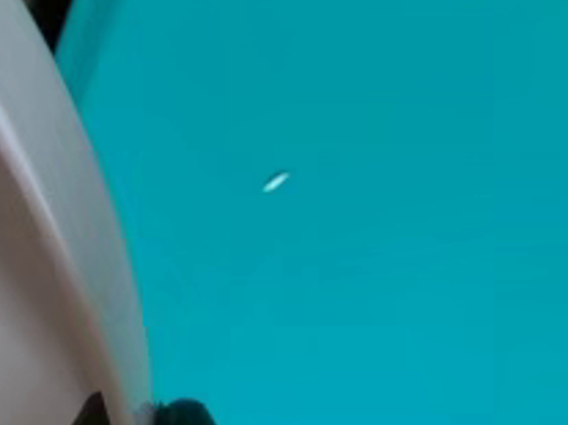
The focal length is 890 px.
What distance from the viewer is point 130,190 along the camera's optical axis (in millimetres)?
215

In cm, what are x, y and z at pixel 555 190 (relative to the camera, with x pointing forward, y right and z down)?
(27.3, 7.7, -0.7)

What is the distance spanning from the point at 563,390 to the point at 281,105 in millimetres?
170

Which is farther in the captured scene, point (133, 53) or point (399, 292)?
point (399, 292)

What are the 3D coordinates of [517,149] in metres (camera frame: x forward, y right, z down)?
(0.258, 0.063, -0.018)

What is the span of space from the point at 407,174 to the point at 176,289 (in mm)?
69

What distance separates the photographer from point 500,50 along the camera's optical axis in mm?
236

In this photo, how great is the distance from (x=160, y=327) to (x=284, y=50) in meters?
0.084

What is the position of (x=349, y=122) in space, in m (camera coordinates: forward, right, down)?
(0.230, 0.016, -0.023)

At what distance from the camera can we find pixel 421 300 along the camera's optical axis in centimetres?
27.7

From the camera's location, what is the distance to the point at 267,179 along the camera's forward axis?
23.0 centimetres

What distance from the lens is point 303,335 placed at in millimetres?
267

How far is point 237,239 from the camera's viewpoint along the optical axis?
0.778 ft

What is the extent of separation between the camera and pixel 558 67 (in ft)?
0.809

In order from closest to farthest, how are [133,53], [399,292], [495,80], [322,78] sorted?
[133,53], [322,78], [495,80], [399,292]

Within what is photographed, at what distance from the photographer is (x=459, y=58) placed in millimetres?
232

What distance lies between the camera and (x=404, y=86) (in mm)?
230

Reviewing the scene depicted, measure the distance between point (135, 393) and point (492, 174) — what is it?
7.55 inches

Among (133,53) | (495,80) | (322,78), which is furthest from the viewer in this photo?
(495,80)

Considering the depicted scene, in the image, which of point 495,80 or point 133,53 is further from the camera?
point 495,80

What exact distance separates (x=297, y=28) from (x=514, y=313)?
0.134 meters

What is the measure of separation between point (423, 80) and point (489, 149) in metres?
0.034
